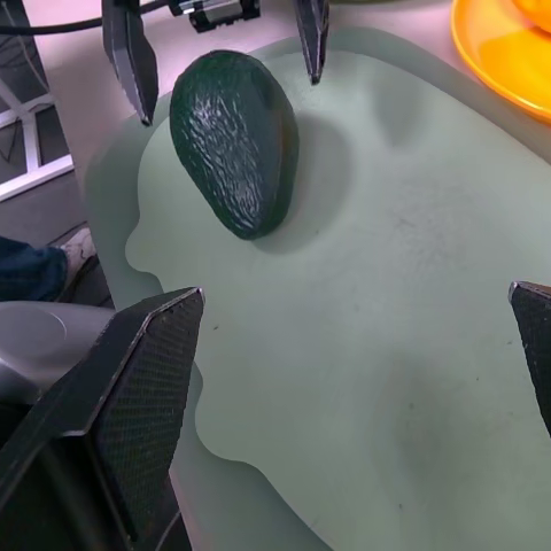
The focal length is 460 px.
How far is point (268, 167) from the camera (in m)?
0.19
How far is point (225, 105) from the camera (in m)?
0.20
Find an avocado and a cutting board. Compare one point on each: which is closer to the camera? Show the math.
Avocado: at (232, 115), depth ≈ 19.4 cm
Cutting board: at (359, 361), depth ≈ 17.2 cm
Compare the depths: 17.2 < 19.4
Closer to the camera: cutting board
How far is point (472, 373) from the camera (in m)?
0.16
